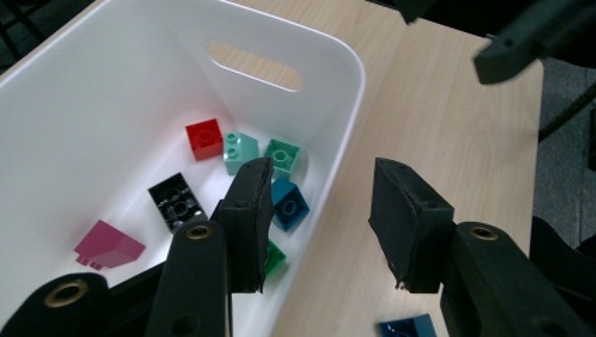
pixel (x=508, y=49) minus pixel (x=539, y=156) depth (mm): -970
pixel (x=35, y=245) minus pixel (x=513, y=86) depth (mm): -169
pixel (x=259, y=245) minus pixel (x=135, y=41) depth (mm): -150
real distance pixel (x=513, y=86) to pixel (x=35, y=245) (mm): 515
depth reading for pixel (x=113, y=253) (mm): 237
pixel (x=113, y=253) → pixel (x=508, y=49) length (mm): 278
